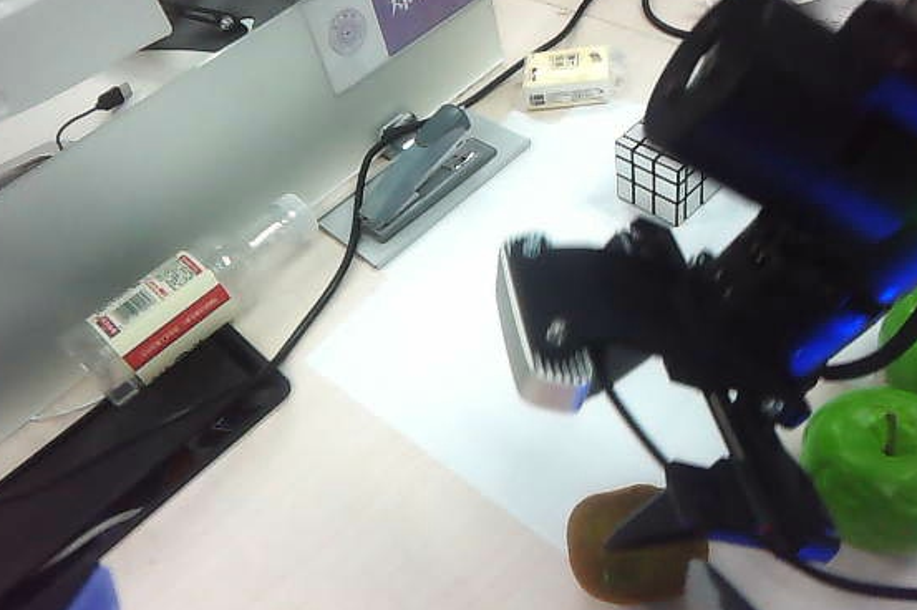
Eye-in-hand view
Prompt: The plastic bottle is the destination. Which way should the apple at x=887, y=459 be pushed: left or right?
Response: left

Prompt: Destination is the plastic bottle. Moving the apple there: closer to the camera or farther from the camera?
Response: farther

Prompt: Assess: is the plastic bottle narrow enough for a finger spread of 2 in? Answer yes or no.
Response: no

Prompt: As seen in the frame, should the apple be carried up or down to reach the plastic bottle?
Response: up

